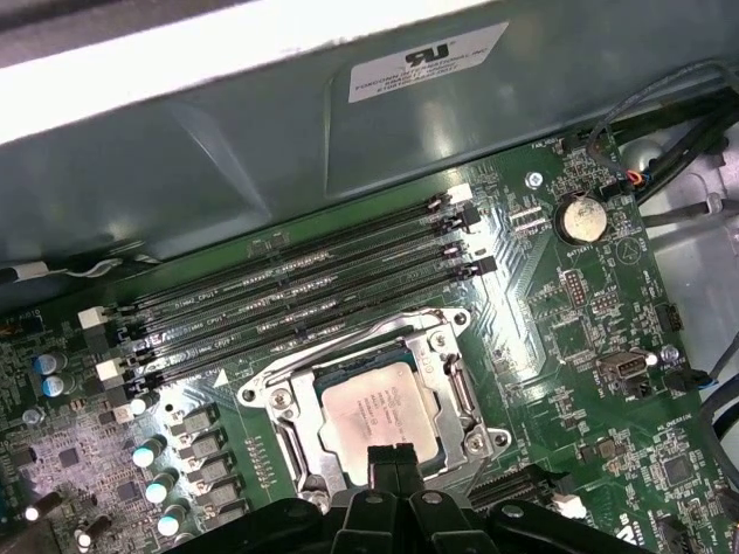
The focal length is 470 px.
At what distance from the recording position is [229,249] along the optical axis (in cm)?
19.1

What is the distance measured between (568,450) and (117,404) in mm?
188

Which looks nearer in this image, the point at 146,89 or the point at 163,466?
the point at 146,89

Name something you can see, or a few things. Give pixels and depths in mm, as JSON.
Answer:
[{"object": "green circuit board", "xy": [579, 337], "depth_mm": 206}, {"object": "grey metal case wall", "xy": [253, 151], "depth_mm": 106}, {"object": "cpu cover", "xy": [456, 389], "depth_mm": 194}]

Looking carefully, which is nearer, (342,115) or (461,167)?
(342,115)

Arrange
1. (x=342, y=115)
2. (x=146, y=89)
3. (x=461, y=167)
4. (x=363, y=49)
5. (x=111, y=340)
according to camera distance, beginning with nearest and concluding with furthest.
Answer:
(x=146, y=89), (x=363, y=49), (x=342, y=115), (x=111, y=340), (x=461, y=167)

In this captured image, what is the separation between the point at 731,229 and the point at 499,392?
146mm

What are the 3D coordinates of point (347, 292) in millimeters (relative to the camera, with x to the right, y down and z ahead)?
(-9, 7, 194)

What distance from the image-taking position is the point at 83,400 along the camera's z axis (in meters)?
0.183

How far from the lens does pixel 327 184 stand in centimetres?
16.1

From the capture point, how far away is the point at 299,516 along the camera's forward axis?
0.098 metres

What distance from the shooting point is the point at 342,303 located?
0.635 ft

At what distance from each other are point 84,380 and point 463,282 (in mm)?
161

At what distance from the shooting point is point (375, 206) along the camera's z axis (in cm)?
19.7

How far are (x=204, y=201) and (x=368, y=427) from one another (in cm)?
10.9

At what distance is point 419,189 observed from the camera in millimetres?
198

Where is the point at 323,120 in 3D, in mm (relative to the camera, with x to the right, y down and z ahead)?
(-10, -34, 100)

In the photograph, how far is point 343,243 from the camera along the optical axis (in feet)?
0.637
